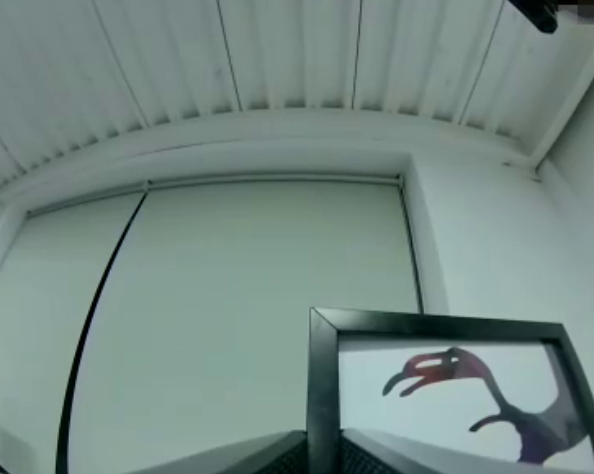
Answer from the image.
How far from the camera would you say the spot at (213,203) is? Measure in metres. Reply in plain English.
The photo places the spot at (213,203) at a depth of 1.48 m.
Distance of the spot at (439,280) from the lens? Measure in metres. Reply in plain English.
Measured from the camera, the spot at (439,280) is 0.89 m away.
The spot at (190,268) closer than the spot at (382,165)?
yep
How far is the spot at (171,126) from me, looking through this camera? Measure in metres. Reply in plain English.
The camera depth at the spot at (171,126) is 1.61 m.
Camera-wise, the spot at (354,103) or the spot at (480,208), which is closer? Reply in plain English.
Of the two, the spot at (354,103) and the spot at (480,208), the one nearest the camera is the spot at (480,208).
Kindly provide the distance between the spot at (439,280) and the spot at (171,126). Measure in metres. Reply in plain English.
The Euclidean distance from the spot at (439,280) to the spot at (171,126) measures 1.84 m.
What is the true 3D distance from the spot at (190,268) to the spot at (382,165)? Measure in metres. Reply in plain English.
The Euclidean distance from the spot at (190,268) to the spot at (382,165) measures 1.22 m.
